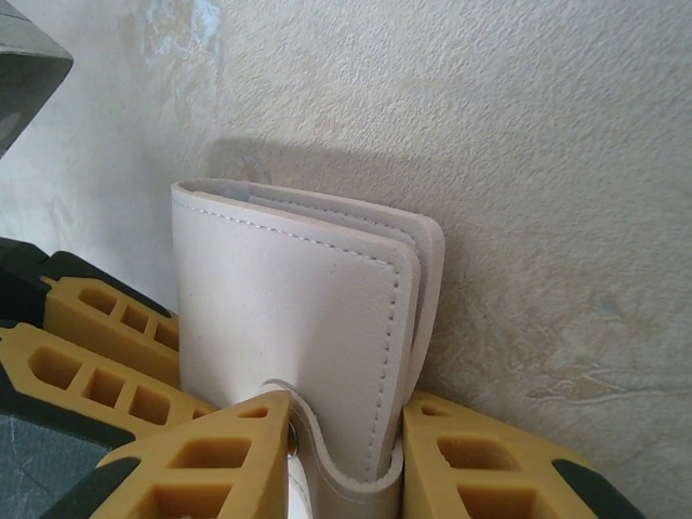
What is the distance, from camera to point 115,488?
0.057m

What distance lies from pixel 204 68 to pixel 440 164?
0.075 meters

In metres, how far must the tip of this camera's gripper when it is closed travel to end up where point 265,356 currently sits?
0.022

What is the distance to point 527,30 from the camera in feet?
0.213

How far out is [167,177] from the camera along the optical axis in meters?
0.139

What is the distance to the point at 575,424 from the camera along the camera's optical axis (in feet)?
0.241

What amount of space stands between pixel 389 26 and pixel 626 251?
0.184ft

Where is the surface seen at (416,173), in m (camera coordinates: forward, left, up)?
(0.082, -0.014, 0.016)

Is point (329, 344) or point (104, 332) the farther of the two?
point (104, 332)

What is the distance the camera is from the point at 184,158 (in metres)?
0.130

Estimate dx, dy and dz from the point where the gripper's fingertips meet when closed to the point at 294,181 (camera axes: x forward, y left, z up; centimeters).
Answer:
(0.9, 1.2, 5.2)

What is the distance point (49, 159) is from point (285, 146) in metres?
0.162

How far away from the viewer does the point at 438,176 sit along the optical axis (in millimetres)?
80

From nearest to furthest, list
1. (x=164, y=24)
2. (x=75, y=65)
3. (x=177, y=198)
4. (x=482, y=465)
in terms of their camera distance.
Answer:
1. (x=482, y=465)
2. (x=177, y=198)
3. (x=164, y=24)
4. (x=75, y=65)

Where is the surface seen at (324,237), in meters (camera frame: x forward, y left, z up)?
(0.075, 0.003, 0.003)

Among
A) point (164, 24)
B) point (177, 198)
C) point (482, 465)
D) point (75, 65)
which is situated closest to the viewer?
point (482, 465)

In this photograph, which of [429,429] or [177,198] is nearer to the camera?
[429,429]

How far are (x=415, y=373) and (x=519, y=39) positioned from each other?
0.196ft

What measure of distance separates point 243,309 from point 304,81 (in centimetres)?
5.3

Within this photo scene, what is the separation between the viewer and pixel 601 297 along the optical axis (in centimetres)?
6.7

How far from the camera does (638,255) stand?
62 mm

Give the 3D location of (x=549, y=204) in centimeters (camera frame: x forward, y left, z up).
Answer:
(6.8, -3.3, 0.8)

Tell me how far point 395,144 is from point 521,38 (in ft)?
0.091

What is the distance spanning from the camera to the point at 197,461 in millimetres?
73

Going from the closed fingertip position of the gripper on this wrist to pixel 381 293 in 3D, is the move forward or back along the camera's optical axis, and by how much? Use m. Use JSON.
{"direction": "back", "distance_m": 0.022}

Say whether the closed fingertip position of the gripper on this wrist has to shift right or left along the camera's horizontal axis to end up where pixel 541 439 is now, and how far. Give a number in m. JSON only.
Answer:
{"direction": "right", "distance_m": 0.032}
